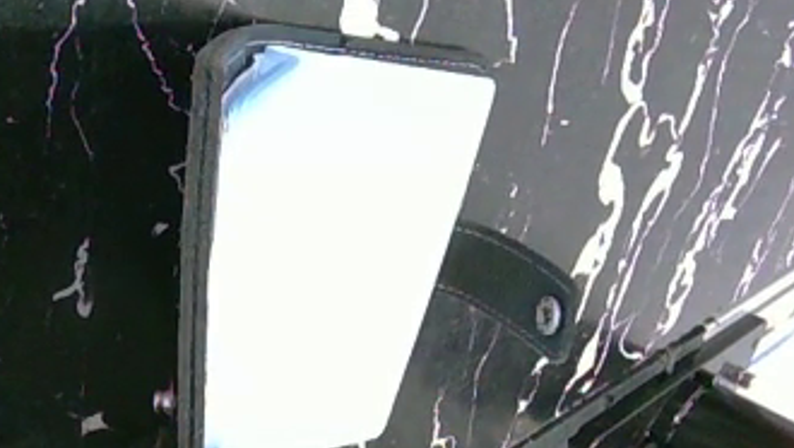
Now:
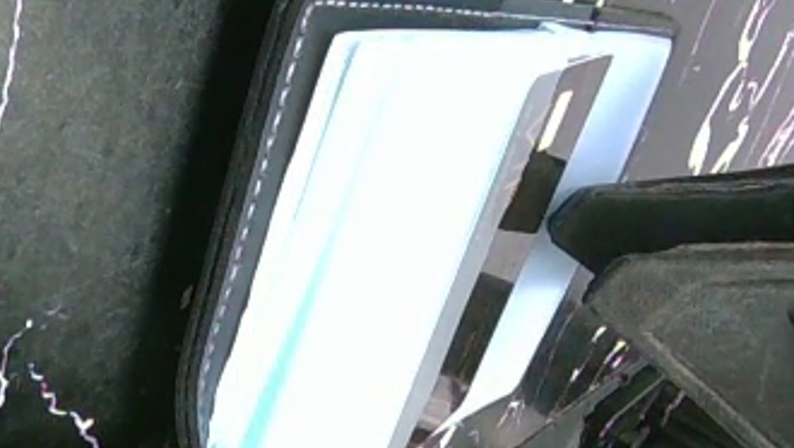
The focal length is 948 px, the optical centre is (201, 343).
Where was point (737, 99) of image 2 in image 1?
[648, 134]
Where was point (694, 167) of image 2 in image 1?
[612, 201]
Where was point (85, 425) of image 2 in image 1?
out of view
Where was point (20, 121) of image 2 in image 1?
out of view
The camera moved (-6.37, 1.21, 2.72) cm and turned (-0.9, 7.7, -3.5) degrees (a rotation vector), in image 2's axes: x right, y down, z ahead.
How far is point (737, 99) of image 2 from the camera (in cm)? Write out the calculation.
In image 1: (648, 134)
Lens distortion: small
Corrected for the turn = (648, 134) rotated by (0.9, -7.7, 3.5) degrees = (513, 152)
Disparity in x = 513 - 737 = -224 px
Pixels from centre = 513 - 201 = 312 px
Depth = (focal length · move right - pixels from centre · move ahead) / disparity = (948 · (-6.37) - 312 · 2.72) / (-224) = (-6038.76 - 848.64) / (-224) = -6887.4 / (-224) = 30.7 cm
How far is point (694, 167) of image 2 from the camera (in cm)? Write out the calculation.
In image 1: (612, 201)
Lens distortion: small
Corrected for the turn = (612, 201) rotated by (0.9, -7.7, 3.5) degrees = (477, 213)
Disparity in x = 477 - 694 = -217 px
Pixels from centre = 477 - 201 = 276 px
Depth = (focal length · move right - pixels from centre · move ahead) / disparity = (948 · (-6.37) - 276 · 2.72) / (-217) = (-6038.76 - 750.72) / (-217) = -6789.48 / (-217) = 31.3 cm
